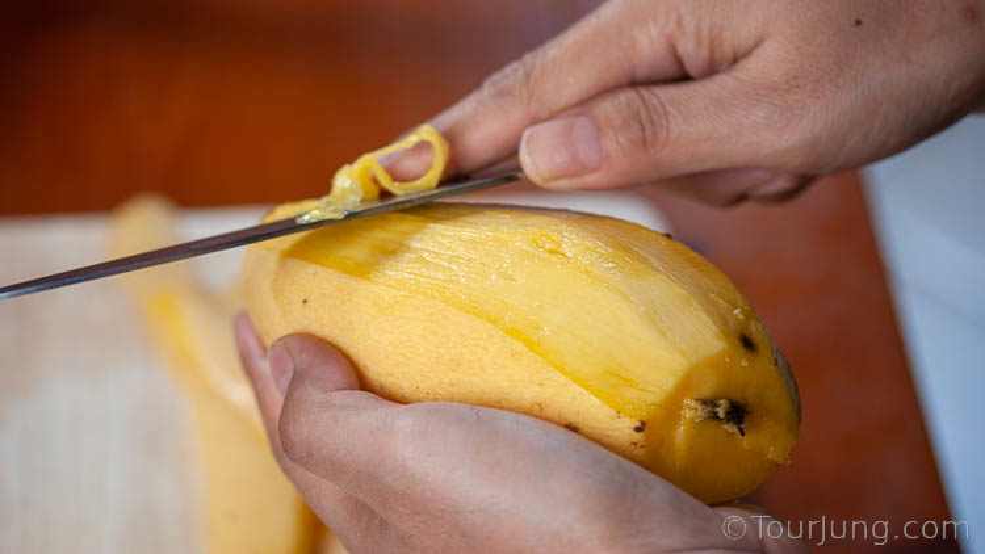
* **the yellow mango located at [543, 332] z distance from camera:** 284 millimetres
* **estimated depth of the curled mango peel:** 336 millimetres
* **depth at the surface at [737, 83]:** 342 millimetres
